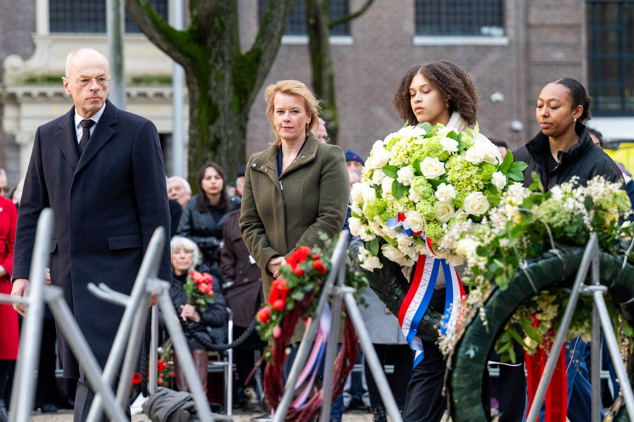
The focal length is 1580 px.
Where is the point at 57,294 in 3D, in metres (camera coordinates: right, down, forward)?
(-0.81, 0.26, 4.90)

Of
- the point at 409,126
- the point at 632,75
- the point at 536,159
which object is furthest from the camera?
the point at 632,75

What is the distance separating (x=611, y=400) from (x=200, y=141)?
30.5ft

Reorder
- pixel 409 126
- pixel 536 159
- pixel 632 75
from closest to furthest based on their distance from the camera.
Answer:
pixel 409 126 → pixel 536 159 → pixel 632 75

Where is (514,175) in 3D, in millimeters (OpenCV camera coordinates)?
(917, -163, 7301)

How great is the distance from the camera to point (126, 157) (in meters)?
7.99

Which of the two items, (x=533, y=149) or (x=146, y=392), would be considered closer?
(x=533, y=149)

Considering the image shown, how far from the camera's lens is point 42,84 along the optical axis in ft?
132

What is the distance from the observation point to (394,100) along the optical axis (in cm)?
868

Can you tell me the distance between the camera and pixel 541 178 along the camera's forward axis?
28.9 feet

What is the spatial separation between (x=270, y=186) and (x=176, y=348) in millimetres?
3343

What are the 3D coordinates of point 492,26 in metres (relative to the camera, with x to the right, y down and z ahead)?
(4.92, -5.19, 44.22)

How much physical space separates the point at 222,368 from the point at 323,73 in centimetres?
1894

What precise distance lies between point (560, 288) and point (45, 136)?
133 inches

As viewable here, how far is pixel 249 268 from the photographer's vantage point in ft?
45.7

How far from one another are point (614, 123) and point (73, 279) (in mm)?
39010

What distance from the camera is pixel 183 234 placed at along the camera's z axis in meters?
14.6

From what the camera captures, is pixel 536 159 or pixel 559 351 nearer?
pixel 559 351

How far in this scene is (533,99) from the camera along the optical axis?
44594 mm

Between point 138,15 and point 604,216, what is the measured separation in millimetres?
14789

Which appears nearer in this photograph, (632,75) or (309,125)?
(309,125)

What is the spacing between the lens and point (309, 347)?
5.64 metres

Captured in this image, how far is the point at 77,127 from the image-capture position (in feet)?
26.7
